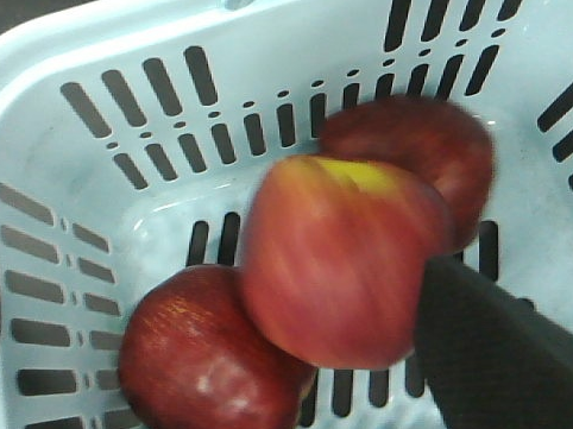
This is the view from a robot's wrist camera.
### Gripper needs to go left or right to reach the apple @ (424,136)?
Right.

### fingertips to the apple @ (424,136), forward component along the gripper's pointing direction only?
12.9 centimeters.

